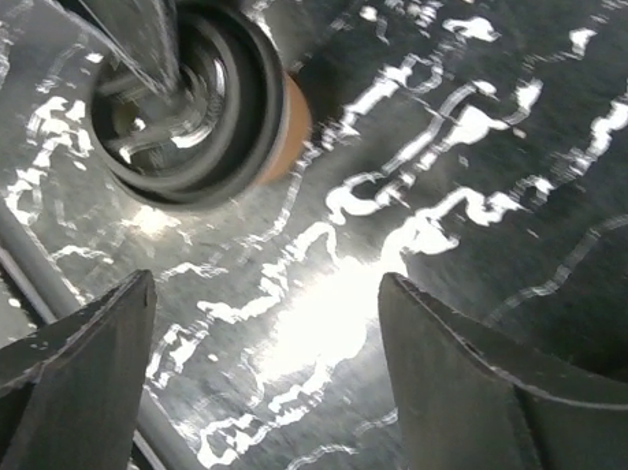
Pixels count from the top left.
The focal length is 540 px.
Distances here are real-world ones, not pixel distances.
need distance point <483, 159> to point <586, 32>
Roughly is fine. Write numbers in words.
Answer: Seven centimetres
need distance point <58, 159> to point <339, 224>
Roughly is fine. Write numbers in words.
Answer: Twenty centimetres
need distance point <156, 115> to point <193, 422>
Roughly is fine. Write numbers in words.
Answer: Twenty-one centimetres
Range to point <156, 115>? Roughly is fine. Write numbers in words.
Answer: Twenty-one centimetres
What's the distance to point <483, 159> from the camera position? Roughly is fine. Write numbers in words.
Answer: Twenty-eight centimetres
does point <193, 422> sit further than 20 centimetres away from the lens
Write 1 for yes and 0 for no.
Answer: 1
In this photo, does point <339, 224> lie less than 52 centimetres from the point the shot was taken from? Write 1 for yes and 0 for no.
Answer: 1
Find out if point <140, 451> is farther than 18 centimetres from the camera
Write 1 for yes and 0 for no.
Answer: 1
